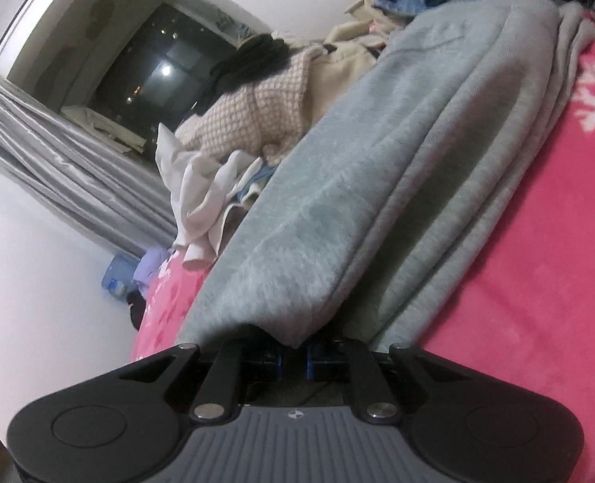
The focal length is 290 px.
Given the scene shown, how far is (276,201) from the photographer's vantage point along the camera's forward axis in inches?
9.76

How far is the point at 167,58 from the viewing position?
2.64m

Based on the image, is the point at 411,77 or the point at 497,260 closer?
the point at 497,260

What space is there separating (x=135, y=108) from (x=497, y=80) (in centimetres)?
357.2

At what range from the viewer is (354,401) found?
59 millimetres

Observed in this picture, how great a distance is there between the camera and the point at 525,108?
0.289 feet

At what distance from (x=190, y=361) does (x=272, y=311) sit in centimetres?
3.1

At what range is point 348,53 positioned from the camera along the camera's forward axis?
0.40m

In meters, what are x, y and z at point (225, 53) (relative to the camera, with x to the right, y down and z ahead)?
(-0.800, -2.126, 2.760)

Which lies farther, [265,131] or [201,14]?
[201,14]

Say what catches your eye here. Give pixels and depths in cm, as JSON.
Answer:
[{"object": "pink bedspread", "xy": [536, 300], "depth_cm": 7.9}]

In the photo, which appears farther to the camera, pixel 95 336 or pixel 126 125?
pixel 126 125

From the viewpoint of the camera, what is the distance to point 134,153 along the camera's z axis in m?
2.44

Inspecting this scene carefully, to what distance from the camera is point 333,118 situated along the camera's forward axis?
0.25 meters

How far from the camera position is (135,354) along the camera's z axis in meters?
0.67

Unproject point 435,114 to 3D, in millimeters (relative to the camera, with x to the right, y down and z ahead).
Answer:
(57, -53, 104)

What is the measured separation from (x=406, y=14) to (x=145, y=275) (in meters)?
1.22

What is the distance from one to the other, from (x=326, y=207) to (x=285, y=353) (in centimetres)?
5.3
